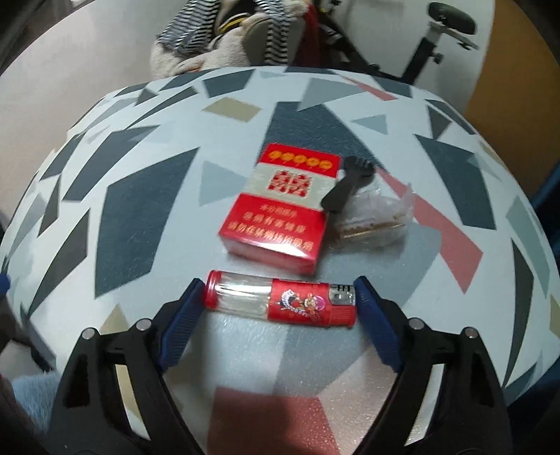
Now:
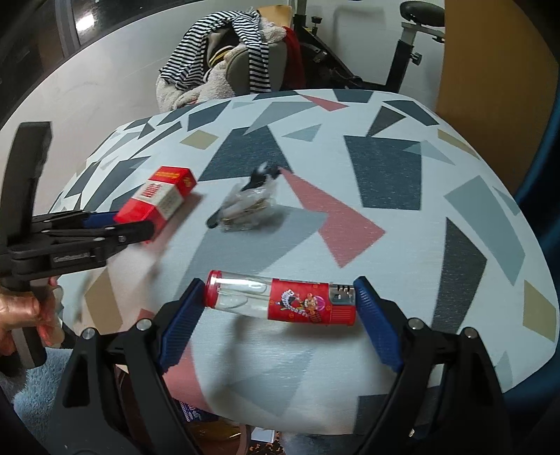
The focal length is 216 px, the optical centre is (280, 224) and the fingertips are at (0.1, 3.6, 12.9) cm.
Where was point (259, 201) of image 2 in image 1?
[397, 216]
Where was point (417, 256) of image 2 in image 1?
[503, 278]
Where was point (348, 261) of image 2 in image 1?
[467, 286]
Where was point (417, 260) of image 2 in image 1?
[503, 282]
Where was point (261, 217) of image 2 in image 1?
[395, 235]
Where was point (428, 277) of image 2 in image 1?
[510, 298]
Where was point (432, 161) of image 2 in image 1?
[489, 177]
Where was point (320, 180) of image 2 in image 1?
[419, 187]
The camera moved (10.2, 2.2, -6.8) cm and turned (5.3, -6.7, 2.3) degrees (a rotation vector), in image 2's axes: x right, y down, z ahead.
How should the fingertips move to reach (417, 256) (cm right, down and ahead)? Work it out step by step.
Same point in image 1: (503, 278)
Lens distortion: too large to triangulate
Estimated depth ≈ 14.8 cm
Right of the camera ≈ 11.1 cm
Down from the camera ≈ 2.6 cm
Offset = (right, down, depth) − fingertips = (11.1, 2.6, 14.8) − (0.1, 3.6, 12.9) = (11.0, -1.0, 1.9) cm
If I closed now, would that point be between the fingertips? no
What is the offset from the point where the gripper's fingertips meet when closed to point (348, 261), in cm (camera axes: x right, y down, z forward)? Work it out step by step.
Same point in image 1: (467, 286)
Lens distortion: too large to triangulate
Estimated depth ≈ 15.7 cm
Right of the camera ≈ 5.2 cm
Down from the camera ≈ 2.8 cm
Offset = (right, down, depth) − fingertips = (5.2, 2.8, 15.7) − (0.1, 3.6, 12.9) = (5.1, -0.8, 2.8) cm
If I closed now, would that point be between the fingertips? no
